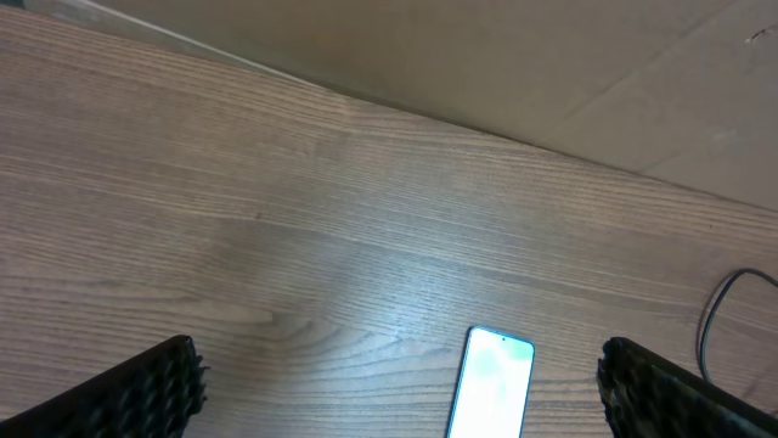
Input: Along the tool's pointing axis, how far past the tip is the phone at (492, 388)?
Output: 218mm
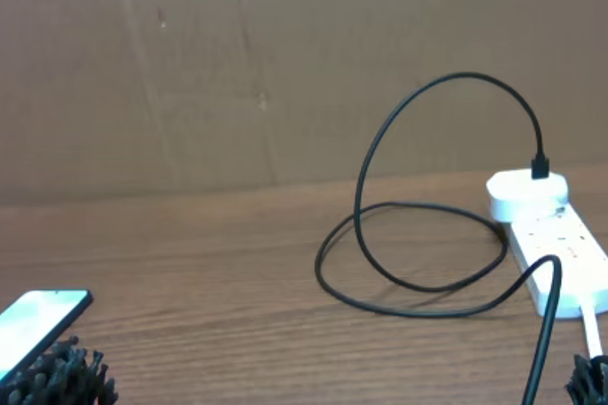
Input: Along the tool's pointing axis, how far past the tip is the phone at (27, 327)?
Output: 265mm
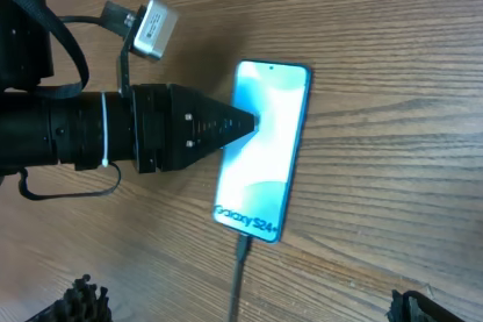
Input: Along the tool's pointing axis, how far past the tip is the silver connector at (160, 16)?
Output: 232mm
